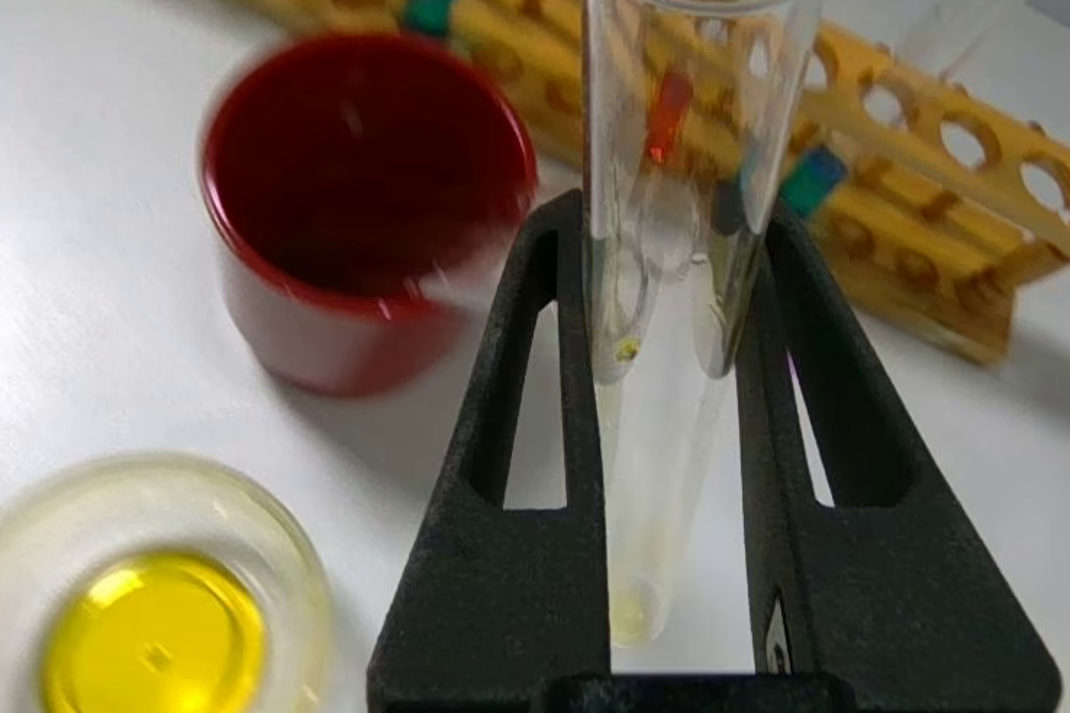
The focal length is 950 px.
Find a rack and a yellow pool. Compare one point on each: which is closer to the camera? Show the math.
Rack: at (1021, 160), depth ≈ 30.1 cm
Yellow pool: at (128, 612), depth ≈ 25.2 cm
Depths: 25.2 < 30.1
Answer: yellow pool
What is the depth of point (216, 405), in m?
0.28
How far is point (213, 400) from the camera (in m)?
0.28
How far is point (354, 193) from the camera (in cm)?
29.5
